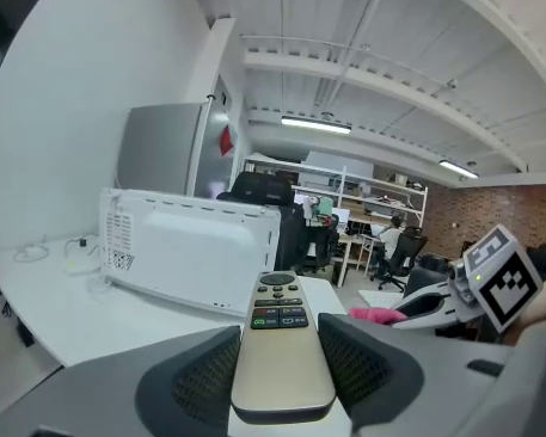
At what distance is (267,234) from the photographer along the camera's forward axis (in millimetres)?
345

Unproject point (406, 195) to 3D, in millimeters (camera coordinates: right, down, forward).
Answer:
(3161, -591, 3660)

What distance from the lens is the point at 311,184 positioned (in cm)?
381.9

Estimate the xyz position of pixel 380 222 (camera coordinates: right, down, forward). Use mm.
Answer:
(2148, 65, 3266)

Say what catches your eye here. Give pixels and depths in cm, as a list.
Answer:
- white microwave-like box (189,248): 33.8 cm
- beige remote control (281,348): 8.9 cm

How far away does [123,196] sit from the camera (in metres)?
0.348

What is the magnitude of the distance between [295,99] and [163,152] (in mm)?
2739

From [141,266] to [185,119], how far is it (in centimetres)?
75.5

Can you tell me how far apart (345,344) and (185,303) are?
0.401 metres

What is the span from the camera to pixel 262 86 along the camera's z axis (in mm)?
2518

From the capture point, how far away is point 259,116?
3.358 m

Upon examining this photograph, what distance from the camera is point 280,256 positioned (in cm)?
101.1

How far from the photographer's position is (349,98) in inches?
94.95

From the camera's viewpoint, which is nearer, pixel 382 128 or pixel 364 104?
pixel 364 104

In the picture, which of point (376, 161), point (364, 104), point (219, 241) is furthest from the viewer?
point (376, 161)

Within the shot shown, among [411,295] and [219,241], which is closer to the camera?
[411,295]

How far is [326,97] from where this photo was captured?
251.3 cm

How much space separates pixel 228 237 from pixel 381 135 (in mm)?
4236
